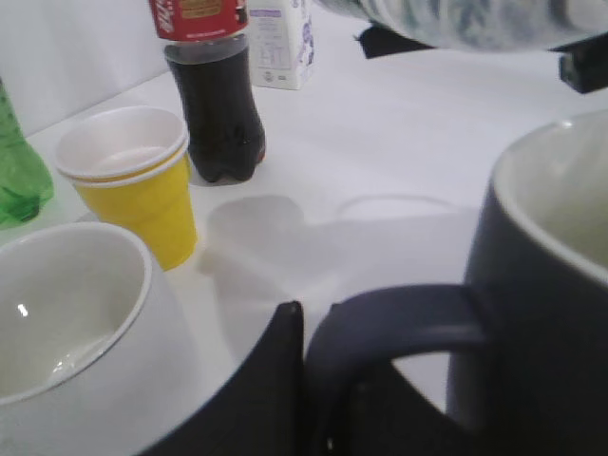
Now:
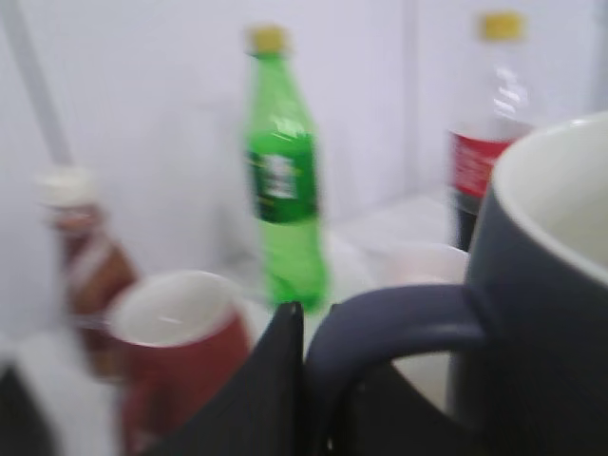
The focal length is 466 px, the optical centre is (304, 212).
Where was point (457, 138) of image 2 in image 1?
out of view
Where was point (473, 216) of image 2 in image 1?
[187, 64]
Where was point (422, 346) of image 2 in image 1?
on the gripper
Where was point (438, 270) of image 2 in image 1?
[152, 136]
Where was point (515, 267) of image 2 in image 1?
on the gripper
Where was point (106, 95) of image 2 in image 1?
out of view
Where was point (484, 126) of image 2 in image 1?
out of view
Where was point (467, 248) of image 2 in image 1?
[196, 106]
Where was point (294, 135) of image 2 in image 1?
out of view
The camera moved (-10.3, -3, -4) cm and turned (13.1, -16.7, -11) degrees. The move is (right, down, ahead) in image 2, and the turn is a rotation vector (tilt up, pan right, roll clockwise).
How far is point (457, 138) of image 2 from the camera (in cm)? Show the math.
Same point in image 1: out of view, so can't triangulate
Depth by eye ~ 35.2 cm
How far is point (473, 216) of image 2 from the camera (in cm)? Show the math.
Same point in image 1: (187, 64)
Lens distortion: small
With the camera's turn undone = (187, 64) rotated by (-13.1, 16.7, 11) degrees = (345, 172)
Parallax in x = 345 - 473 = -128 px
Pixels from centre = 345 - 304 = 41 px
Depth = (focal length * move right - pixels from centre * move ahead) / parallax = (466 * (-10.3) - 41 * (-4)) / (-128) = (-4799.8 - (-164)) / (-128) = -4635.8 / (-128) = 36.2 cm
